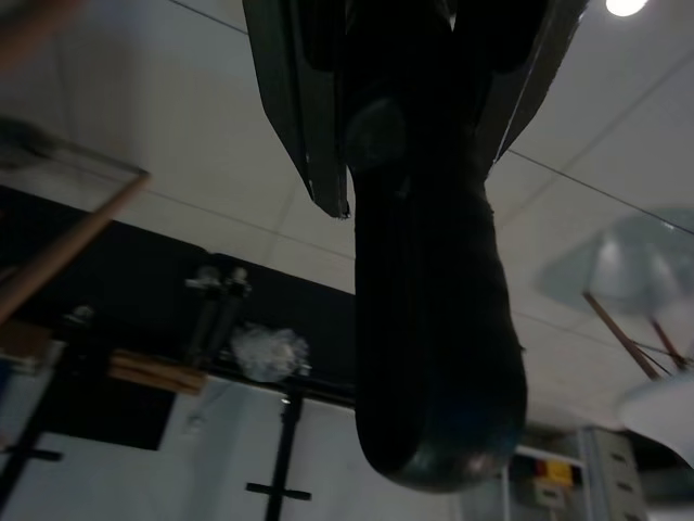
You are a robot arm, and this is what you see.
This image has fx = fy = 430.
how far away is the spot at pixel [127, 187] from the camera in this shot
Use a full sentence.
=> From the lens, the spot at pixel [127, 187] is about 100.1 cm away.
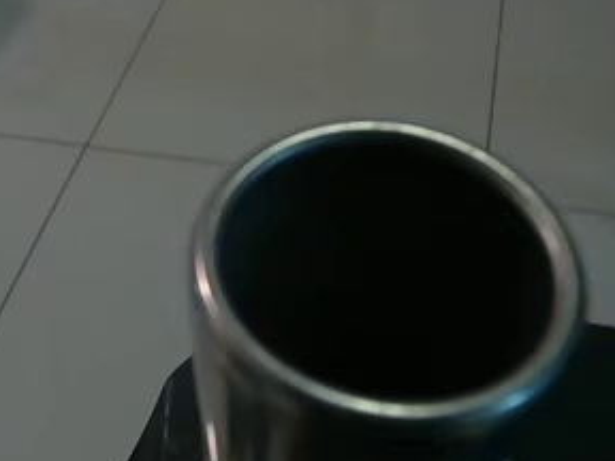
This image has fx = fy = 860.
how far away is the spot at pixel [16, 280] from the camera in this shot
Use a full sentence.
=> From the lens, the spot at pixel [16, 280] is about 99.6 cm away.
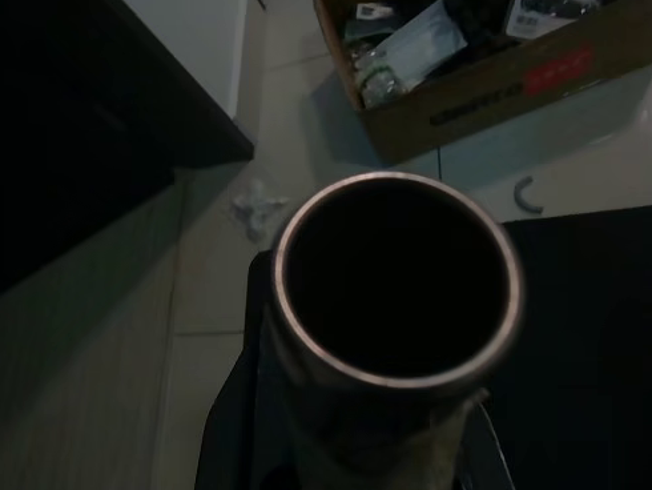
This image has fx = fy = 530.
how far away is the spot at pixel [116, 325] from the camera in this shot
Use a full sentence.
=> From the lens, the spot at pixel [116, 325] is about 104.3 cm away.
